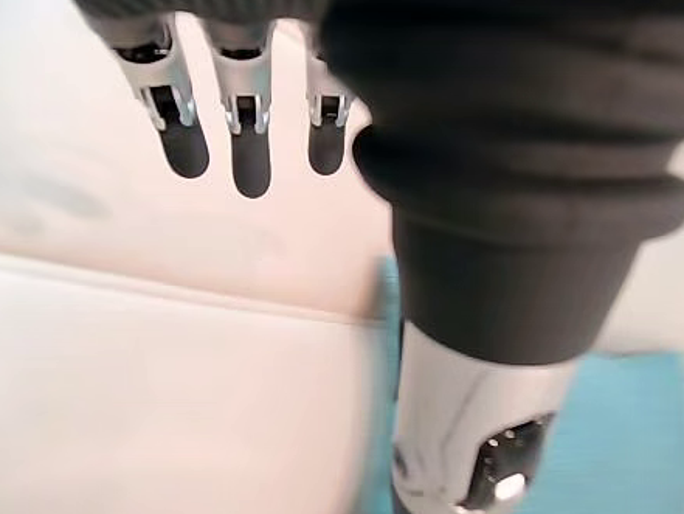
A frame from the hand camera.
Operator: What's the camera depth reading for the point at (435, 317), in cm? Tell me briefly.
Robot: It's 6.2 cm away.
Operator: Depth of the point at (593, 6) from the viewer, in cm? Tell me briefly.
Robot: I'd estimate 4.4 cm.
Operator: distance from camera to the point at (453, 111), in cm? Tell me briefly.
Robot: Approximately 5.1 cm.
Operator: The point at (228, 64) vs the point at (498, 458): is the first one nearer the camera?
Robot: no
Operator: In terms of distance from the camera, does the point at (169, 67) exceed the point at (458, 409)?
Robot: yes
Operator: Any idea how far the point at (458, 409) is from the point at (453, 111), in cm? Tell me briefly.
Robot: Straight line: 3.9 cm.
